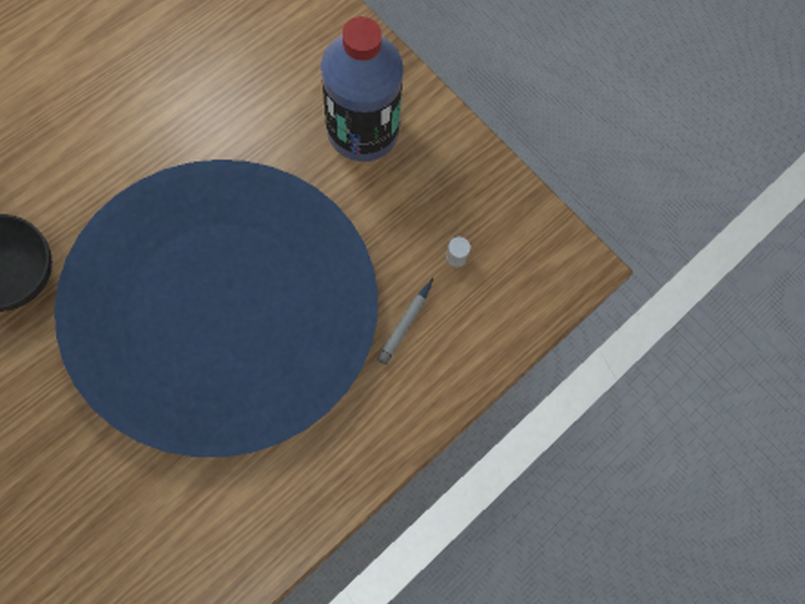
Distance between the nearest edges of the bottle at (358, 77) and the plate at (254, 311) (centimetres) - 4.6 centimetres
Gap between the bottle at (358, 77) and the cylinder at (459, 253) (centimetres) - 10.7 centimetres
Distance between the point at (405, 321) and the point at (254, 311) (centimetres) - 12.7 centimetres
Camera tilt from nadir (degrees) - 18 degrees
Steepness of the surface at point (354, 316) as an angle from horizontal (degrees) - 15 degrees
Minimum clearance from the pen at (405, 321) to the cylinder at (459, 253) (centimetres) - 2.1 centimetres
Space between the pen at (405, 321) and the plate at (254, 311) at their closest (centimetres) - 1.3 centimetres
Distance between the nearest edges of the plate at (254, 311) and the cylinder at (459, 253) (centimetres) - 6.6 centimetres
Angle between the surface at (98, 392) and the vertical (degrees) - 75 degrees
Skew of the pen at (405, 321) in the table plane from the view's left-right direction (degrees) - 60 degrees
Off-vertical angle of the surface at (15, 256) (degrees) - 90 degrees
